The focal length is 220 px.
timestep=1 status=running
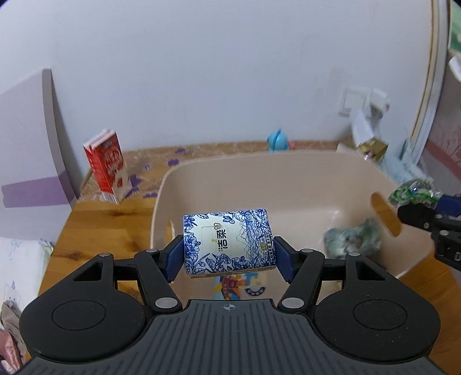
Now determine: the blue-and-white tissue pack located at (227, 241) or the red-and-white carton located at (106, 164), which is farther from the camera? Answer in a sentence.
Of the blue-and-white tissue pack located at (227, 241) and the red-and-white carton located at (106, 164), the one farther from the camera is the red-and-white carton.
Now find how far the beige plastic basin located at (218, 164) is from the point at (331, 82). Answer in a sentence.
Going straight from the point at (331, 82) to the beige plastic basin located at (218, 164) covers 43.0 cm.
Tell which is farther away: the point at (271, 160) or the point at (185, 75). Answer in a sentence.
Out of the point at (271, 160) and the point at (185, 75), the one further from the camera is the point at (185, 75).
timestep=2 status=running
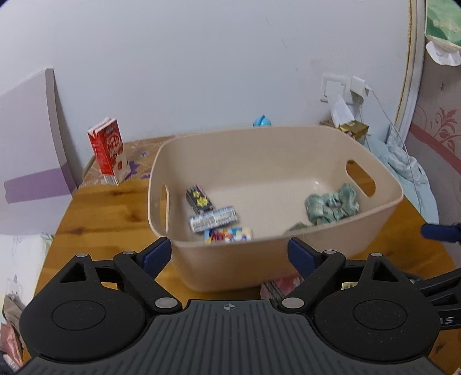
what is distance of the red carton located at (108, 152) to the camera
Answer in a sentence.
Looking through the camera, the red carton located at (108, 152) is about 36.5 cm away.
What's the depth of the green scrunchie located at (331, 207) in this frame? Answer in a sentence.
The picture puts the green scrunchie located at (331, 207) at a depth of 31.4 cm.
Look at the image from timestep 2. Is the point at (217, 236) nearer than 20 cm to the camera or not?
No.
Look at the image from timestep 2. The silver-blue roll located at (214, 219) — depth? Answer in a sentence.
Measured from the camera, the silver-blue roll located at (214, 219) is 28.7 cm away.
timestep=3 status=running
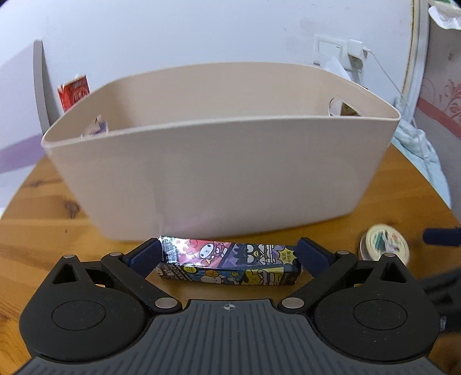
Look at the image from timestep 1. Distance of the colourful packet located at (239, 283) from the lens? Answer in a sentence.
The colourful packet located at (239, 283) is at a depth of 25.1 cm.
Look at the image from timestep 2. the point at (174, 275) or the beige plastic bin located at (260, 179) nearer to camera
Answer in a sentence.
Looking at the point at (174, 275) and the beige plastic bin located at (260, 179), the camera sits closer to the point at (174, 275).
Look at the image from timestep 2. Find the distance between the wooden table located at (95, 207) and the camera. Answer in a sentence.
From where the picture was taken, the wooden table located at (95, 207) is about 36.1 cm away.
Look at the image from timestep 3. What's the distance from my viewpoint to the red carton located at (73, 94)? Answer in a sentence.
The distance from the camera to the red carton located at (73, 94) comes out to 29.4 cm.
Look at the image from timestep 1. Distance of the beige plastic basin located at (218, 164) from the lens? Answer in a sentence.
The camera is separated from the beige plastic basin located at (218, 164) by 27.6 cm.
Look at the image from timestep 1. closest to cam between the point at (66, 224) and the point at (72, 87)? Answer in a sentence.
Comparing the point at (66, 224) with the point at (72, 87), the nearer to the camera is the point at (66, 224).
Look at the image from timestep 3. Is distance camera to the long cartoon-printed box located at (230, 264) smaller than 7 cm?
No.
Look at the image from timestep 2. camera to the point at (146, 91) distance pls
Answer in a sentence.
Seen from the camera, the point at (146, 91) lies at a depth of 50.2 cm.
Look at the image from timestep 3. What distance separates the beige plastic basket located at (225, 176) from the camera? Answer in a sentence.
From where the picture was taken, the beige plastic basket located at (225, 176) is about 12.7 cm away.
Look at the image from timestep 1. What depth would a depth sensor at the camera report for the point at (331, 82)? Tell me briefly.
The point at (331, 82) sits 47.9 cm from the camera.
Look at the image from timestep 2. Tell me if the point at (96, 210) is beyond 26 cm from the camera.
Yes.
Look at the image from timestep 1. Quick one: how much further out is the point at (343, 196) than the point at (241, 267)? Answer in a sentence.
From the camera, the point at (343, 196) is more distant than the point at (241, 267) by 20.3 cm.
